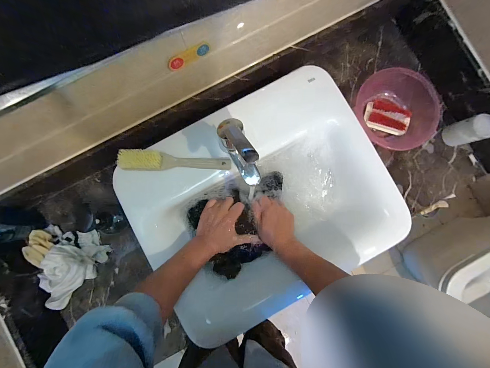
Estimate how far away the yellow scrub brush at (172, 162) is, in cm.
45.3
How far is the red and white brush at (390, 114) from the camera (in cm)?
55.9
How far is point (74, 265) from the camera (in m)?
0.480
